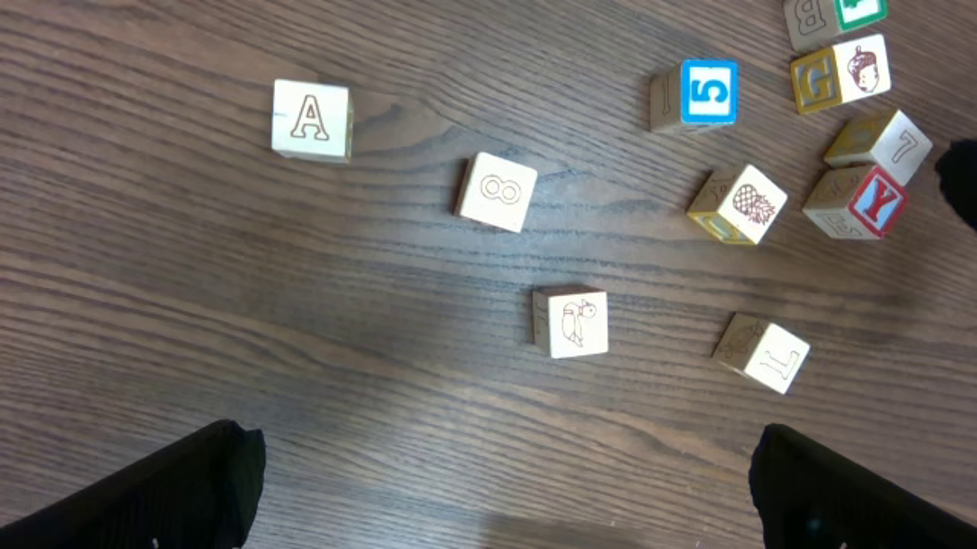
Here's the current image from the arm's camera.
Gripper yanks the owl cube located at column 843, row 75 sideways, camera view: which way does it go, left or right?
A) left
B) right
A

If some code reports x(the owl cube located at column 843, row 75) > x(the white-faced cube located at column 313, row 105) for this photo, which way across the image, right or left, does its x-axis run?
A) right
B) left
A

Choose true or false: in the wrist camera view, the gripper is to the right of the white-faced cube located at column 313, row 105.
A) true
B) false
A

